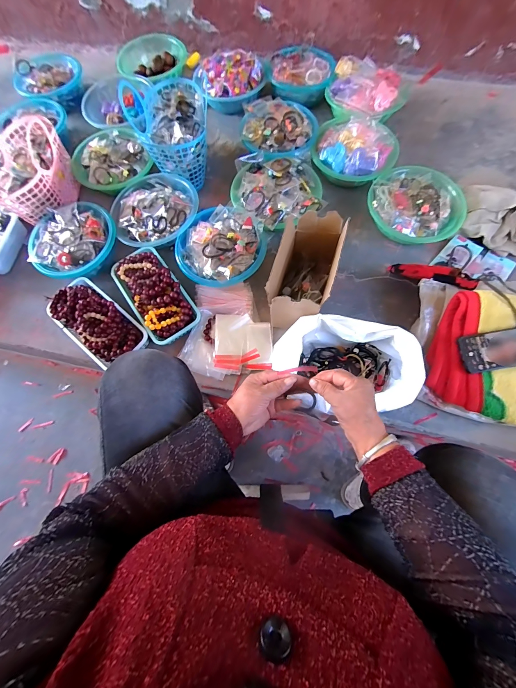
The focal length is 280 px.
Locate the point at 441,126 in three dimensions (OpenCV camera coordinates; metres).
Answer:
(0.597, -0.706, 0.901)

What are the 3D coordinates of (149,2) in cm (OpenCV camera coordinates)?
(-36.2, -114.5, 93.1)

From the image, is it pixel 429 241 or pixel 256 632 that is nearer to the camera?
pixel 256 632

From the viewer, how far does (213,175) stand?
2.887ft

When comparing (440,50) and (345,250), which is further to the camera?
(440,50)

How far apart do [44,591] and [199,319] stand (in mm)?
541

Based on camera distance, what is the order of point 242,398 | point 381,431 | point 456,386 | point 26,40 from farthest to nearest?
1. point 26,40
2. point 456,386
3. point 242,398
4. point 381,431

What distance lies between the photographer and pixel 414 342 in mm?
531

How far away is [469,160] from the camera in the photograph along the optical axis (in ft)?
2.80

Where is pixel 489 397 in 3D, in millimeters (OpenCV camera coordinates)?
(475, 110, 569)

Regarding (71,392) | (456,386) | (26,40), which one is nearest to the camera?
(456,386)

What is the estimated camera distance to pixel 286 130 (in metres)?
0.77

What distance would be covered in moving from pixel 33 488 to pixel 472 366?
1.19 meters

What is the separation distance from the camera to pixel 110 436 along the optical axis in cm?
40.3

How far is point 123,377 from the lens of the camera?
0.41 metres

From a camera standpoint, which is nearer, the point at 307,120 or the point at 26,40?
the point at 307,120

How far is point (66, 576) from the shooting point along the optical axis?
23.0 centimetres

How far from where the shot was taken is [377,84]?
0.79m

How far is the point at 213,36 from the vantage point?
98.3 centimetres

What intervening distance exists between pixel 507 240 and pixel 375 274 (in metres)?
0.36

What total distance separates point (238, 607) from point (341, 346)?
55.0cm

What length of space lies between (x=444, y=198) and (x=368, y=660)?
2.987ft

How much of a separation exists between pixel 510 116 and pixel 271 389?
4.056 feet
